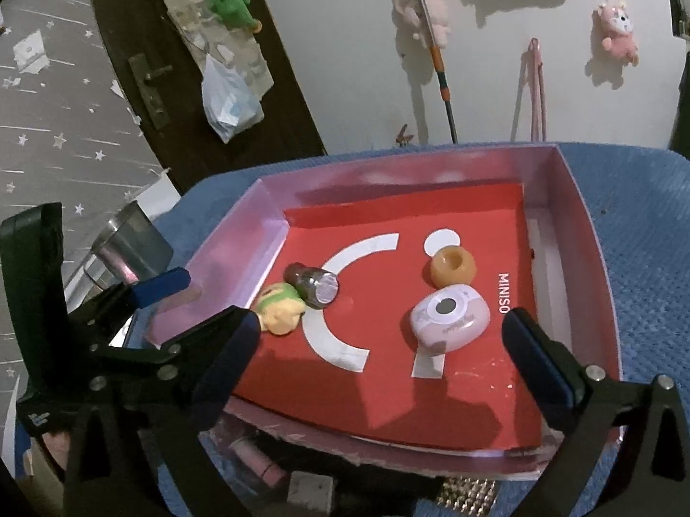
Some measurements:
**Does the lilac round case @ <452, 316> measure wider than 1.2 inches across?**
Yes.

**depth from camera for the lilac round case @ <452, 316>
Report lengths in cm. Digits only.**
17.4

